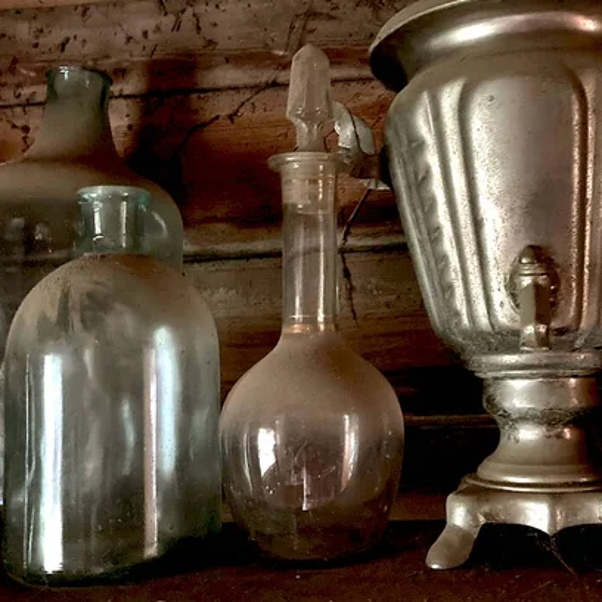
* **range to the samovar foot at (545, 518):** 83.7 cm
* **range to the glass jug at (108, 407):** 86.0 cm
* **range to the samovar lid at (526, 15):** 87.3 cm
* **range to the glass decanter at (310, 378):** 88.1 cm
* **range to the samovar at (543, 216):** 85.2 cm
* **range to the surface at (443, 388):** 109.6 cm
